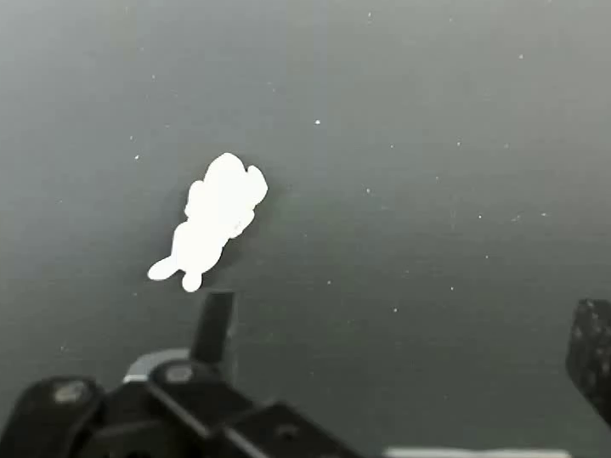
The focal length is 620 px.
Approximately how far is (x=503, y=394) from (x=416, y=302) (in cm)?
11.6

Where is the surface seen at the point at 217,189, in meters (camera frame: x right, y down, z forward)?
(-0.056, -0.025, 0.393)

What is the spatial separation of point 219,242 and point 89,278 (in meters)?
0.098

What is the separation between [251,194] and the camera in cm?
40.3

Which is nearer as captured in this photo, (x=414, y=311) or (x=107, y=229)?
(x=107, y=229)

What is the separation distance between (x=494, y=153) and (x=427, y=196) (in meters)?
0.056

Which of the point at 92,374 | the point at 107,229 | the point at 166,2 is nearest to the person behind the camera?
the point at 166,2

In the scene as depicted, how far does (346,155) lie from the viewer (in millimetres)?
428

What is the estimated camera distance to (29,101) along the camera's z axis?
0.386m

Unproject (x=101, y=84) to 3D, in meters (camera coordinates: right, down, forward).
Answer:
(-0.128, -0.090, 0.390)

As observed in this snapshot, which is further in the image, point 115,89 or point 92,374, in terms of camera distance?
point 92,374

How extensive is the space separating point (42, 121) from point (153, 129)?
6.9 centimetres

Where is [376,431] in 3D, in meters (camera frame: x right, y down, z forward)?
(0.056, 0.161, 0.493)

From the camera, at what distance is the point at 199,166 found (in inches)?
16.29

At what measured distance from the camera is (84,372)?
17.38 inches

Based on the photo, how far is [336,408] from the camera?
18.96 inches

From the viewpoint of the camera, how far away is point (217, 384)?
0.370 feet

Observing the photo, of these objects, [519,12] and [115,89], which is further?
[519,12]

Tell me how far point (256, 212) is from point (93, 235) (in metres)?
0.111

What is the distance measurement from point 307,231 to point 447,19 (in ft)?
0.551

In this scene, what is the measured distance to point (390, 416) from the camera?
1.611 ft

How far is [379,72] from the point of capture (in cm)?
41.6

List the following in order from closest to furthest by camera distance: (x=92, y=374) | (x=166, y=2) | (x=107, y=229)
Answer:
(x=166, y=2) → (x=107, y=229) → (x=92, y=374)
